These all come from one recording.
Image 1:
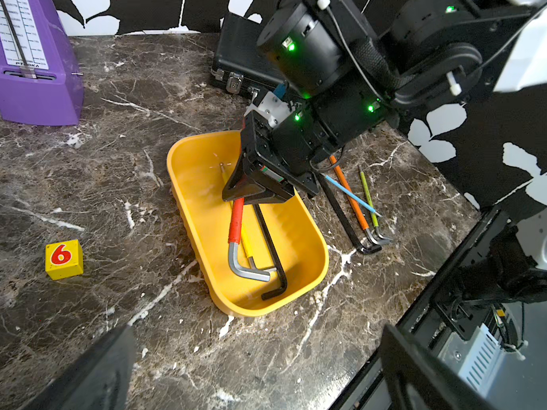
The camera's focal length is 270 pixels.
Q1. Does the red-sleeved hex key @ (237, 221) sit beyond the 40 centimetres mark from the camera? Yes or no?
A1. no

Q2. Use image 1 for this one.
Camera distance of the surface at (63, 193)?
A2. It's 33.6 centimetres away.

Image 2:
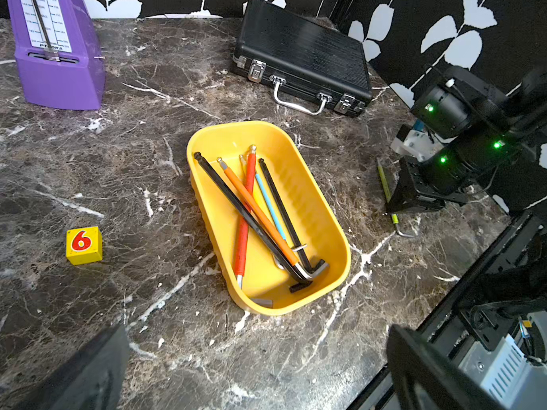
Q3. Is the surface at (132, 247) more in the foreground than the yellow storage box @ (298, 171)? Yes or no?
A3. yes

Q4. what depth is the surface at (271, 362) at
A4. Its depth is about 31.6 centimetres.

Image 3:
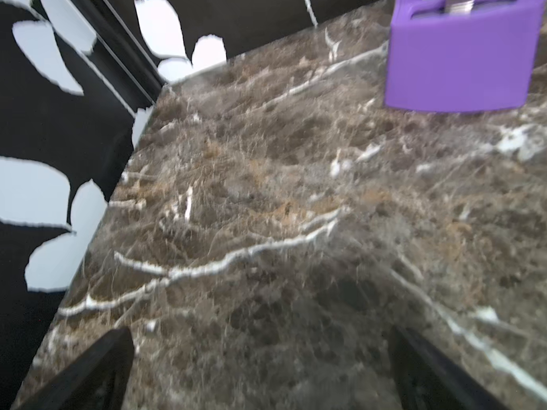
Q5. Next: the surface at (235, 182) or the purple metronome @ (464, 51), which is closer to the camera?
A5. The purple metronome @ (464, 51) is the nearer one.

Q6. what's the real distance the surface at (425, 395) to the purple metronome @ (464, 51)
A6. Roughly 19.5 centimetres.

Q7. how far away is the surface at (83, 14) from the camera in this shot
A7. Depth: 35.8 centimetres.

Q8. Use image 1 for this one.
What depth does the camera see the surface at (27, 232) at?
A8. Its depth is about 30.1 centimetres.

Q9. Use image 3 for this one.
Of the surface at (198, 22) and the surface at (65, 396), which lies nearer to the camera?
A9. Looks like the surface at (65, 396).

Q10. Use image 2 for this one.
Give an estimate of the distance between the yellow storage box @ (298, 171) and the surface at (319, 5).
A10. ~61.8 centimetres

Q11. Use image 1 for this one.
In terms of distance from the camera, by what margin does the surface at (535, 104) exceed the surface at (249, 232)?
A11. I'd say 14.8 centimetres.

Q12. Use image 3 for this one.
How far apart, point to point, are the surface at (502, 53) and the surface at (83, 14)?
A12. My estimate is 48.8 centimetres.

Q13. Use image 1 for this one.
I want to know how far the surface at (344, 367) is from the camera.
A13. Somewhere near 35.7 centimetres.

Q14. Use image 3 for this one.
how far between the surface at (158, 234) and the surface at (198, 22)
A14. My estimate is 31.1 centimetres.

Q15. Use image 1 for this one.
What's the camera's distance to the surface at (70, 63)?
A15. Roughly 37.5 centimetres from the viewpoint.

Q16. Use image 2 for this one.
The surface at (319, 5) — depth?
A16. That's 74.4 centimetres.

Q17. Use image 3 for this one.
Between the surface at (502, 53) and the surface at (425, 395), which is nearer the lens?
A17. Closer: the surface at (425, 395)

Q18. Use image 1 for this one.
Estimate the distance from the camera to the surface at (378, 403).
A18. I'd estimate 34.9 centimetres.

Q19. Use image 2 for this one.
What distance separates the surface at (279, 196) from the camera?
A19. 40.4 centimetres.

